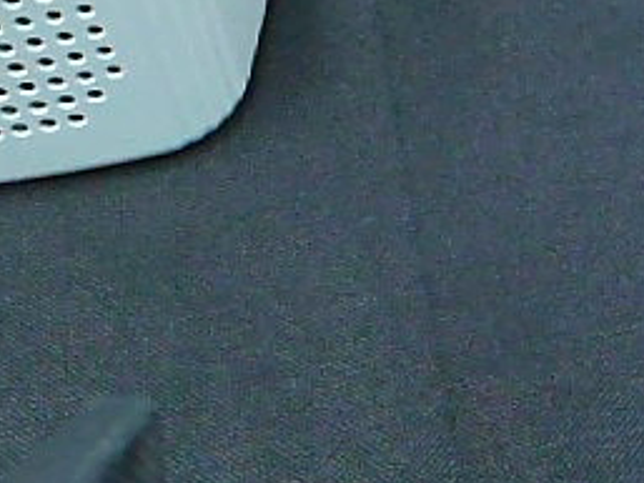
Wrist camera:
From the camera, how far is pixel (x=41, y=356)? About 423 millimetres
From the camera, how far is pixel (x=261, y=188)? About 446 millimetres
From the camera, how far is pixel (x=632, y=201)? About 417 millimetres
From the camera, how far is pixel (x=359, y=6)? About 494 millimetres
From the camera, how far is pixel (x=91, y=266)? About 441 millimetres
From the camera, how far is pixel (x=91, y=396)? About 410 millimetres
